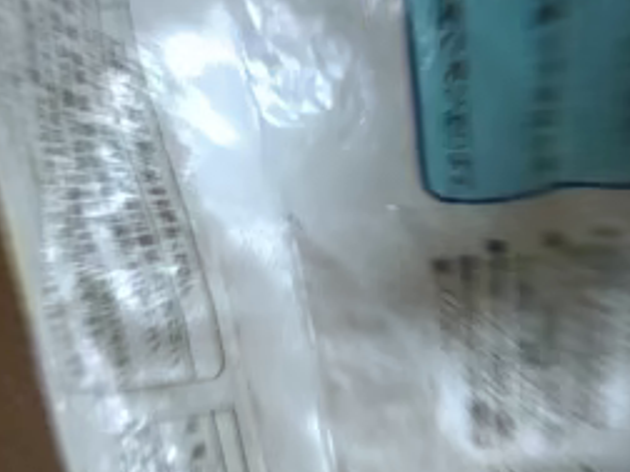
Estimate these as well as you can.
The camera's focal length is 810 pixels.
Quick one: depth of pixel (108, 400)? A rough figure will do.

roughly 13 centimetres

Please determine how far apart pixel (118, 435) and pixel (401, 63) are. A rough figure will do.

roughly 7 centimetres

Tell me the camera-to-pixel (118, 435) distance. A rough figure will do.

roughly 13 centimetres

